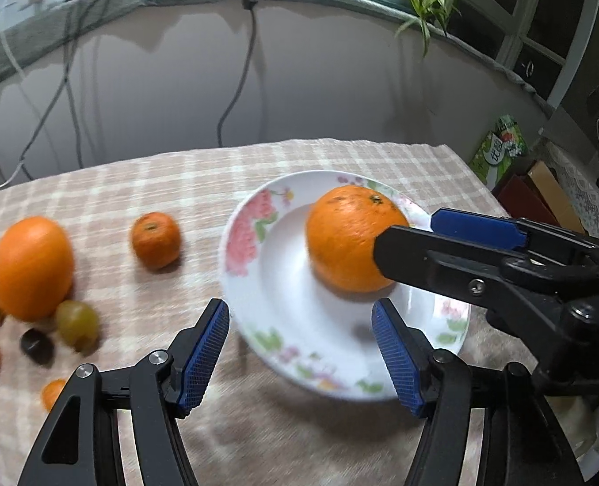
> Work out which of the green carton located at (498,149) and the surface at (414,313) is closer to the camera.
The surface at (414,313) is nearer the lens.
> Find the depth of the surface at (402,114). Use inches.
19.5 in from the camera.
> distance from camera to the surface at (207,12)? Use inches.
About 9.8 in from the camera.
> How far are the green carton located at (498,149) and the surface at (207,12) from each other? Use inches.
Straight line: 30.1 in.
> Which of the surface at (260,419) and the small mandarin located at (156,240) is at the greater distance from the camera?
The small mandarin located at (156,240) lies farther out.
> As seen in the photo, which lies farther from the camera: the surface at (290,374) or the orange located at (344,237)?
the orange located at (344,237)
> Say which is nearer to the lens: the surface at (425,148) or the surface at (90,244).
Should be the surface at (90,244).
